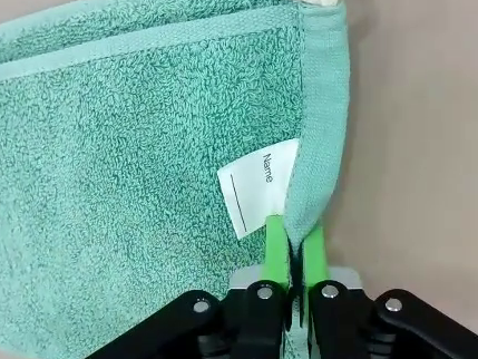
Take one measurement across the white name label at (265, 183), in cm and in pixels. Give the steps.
Physical size ≈ 2.3 cm
Edge pixels: (253, 151), (276, 212)
Size in pixels = √((276 − 253)² + (212 − 151)²) = 65 px
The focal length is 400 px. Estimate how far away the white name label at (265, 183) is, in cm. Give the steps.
Depth = focal length × physical size / size in pixels = 400 × 2.3 / 65 = 14.2 cm
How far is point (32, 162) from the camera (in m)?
0.147
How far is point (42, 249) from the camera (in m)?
0.153
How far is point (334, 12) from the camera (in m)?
0.129
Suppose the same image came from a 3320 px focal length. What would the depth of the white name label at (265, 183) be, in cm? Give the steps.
Depth = focal length × physical size / size in pixels = 3320 × 2.3 / 65 = 117.5 cm
